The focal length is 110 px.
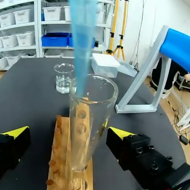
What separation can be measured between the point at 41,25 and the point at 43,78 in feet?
4.861

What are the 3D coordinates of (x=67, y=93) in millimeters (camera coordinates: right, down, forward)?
(-92, -4, 355)

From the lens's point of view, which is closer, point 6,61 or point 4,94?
point 4,94

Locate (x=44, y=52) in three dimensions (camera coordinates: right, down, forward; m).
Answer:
(-0.888, -0.766, 1.702)

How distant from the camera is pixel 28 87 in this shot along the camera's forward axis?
0.345 m

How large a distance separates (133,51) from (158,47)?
242.1 centimetres

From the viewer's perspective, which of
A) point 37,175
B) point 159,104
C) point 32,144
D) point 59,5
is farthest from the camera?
point 59,5

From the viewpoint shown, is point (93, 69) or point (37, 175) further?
point (93, 69)

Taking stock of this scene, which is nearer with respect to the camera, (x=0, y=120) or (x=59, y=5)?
(x=0, y=120)

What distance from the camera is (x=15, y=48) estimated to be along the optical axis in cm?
137.7

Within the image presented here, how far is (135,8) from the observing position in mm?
1665

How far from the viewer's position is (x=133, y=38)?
83.51 inches

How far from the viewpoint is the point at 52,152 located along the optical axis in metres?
0.185

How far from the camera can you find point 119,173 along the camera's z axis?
18.6cm

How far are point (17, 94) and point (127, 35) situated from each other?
239.5 cm

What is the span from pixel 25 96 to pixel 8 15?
1.861 m

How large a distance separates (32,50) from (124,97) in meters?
2.113

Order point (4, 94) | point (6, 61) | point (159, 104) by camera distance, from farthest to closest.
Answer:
point (6, 61) → point (159, 104) → point (4, 94)

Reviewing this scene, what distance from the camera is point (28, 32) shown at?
1.401 m

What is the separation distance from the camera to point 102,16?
1.352 meters

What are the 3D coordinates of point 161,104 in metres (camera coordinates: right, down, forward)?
(1.236, 0.182, 1.729)

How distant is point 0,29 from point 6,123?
6.557 ft

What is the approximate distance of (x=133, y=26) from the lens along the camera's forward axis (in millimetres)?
1950
